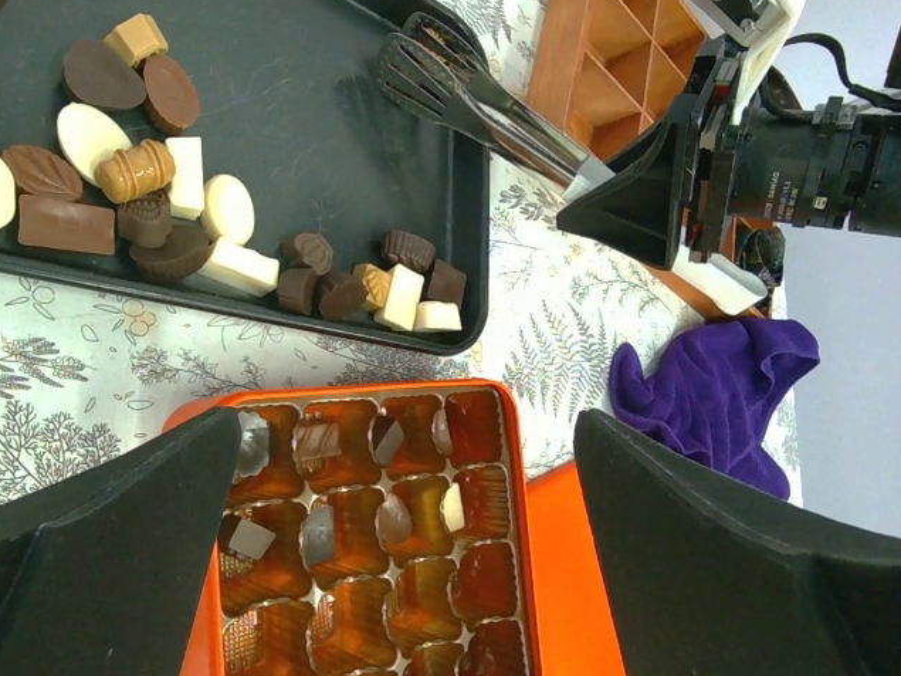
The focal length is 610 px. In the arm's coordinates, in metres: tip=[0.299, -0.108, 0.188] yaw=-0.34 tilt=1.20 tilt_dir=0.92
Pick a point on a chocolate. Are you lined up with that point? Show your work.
Chocolate: at (64, 225)
Going straight down, the gripper lands at: (174, 445)
Error right in the image ≈ -0.059 m
Error up in the image ≈ 0.089 m
Image right, in the arm's axes = (cos(yaw), sin(yaw)) = (cos(-0.34), sin(-0.34)) = (0.943, -0.333)
Image up, in the arm's axes = (-sin(yaw), cos(yaw)) = (0.333, 0.943)
Move = error right × image right + error up × image up = -0.059 × (0.943, -0.333) + 0.089 × (0.333, 0.943) = (-0.026, 0.104) m
New position = tip + move = (0.299, -0.108) + (-0.026, 0.104) = (0.273, -0.004) m
Length of the move = √((-0.026)² + 0.104²) = 0.107 m
Lined up (within 0.02 m)? 0.107 ≥ 0.02, so no
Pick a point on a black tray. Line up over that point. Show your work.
Black tray: at (352, 171)
Going straight down, the gripper lands at: (174, 445)
Error right in the image ≈ 0.091 m
Error up in the image ≈ 0.169 m
Image right, in the arm's axes = (cos(yaw), sin(yaw)) = (cos(-0.34), sin(-0.34)) = (0.943, -0.333)
Image up, in the arm's axes = (-sin(yaw), cos(yaw)) = (0.333, 0.943)
Move = error right × image right + error up × image up = 0.091 × (0.943, -0.333) + 0.169 × (0.333, 0.943) = (0.142, 0.129) m
New position = tip + move = (0.299, -0.108) + (0.142, 0.129) = (0.441, 0.021) m
Length of the move = √(0.142² + 0.129²) = 0.192 m
Lined up before moving (within 0.02 m)? 0.192 ≥ 0.02, so no
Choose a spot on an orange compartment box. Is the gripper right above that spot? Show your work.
Orange compartment box: at (410, 605)
Going straight down, the gripper lands at: (174, 445)
Error right in the image ≈ 0.118 m
Error up in the image ≈ -0.079 m
Image right, in the arm's axes = (cos(yaw), sin(yaw)) = (cos(-0.34), sin(-0.34)) = (0.943, -0.333)
Image up, in the arm's axes = (-sin(yaw), cos(yaw)) = (0.333, 0.943)
Move = error right × image right + error up × image up = 0.118 × (0.943, -0.333) + (-0.079) × (0.333, 0.943) = (0.085, -0.114) m
New position = tip + move = (0.299, -0.108) + (0.085, -0.114) = (0.384, -0.222) m
Length of the move = √(0.085² + (-0.114)²) = 0.142 m
Lined up (within 0.02 m)? 0.142 ≥ 0.02, so no
